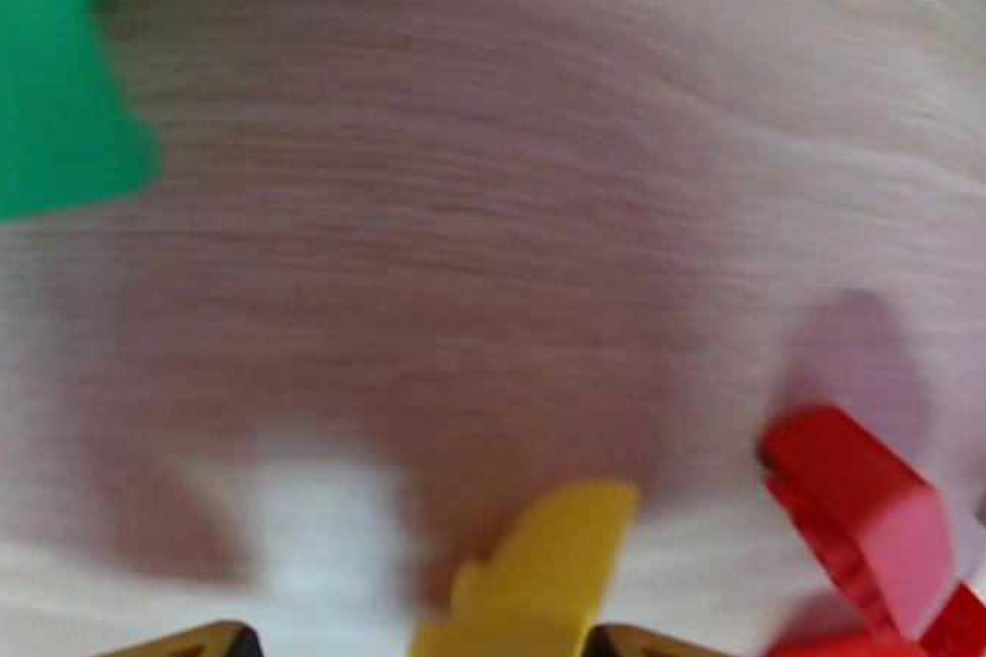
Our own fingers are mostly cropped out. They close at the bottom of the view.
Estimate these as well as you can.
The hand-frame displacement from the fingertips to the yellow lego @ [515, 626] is 12 mm to the right, 13 mm up and 4 mm back.
